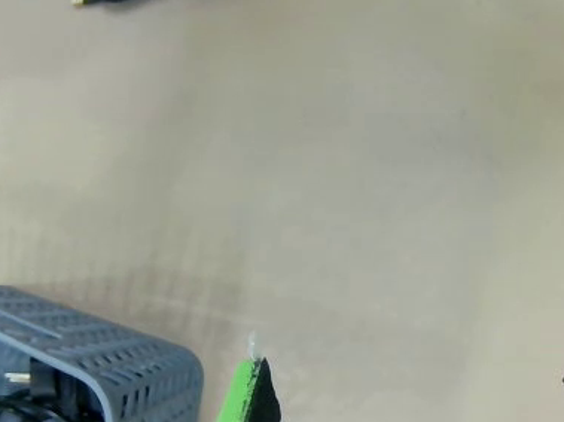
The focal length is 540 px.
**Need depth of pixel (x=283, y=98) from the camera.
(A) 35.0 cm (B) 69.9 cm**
(A)

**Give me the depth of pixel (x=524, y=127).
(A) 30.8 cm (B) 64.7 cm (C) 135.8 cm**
(A)

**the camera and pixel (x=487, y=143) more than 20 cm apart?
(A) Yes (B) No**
(A)

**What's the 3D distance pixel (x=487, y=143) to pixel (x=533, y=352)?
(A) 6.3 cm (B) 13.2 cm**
(B)

